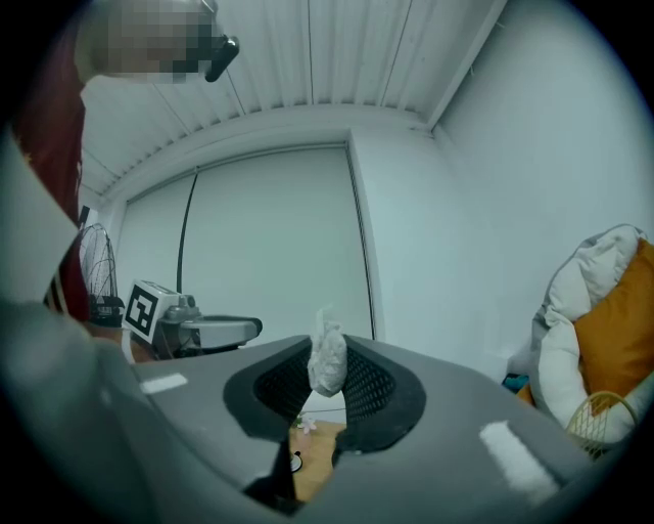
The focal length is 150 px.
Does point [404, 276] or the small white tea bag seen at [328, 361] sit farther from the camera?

Point [404, 276] is farther.

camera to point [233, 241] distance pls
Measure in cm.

117.8cm, roughly.

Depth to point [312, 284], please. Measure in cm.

Roughly 112.9cm.

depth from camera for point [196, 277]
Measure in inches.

Maybe 43.9in.

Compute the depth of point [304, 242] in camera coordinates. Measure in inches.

About 46.7in from the camera.

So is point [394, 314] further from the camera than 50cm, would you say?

Yes

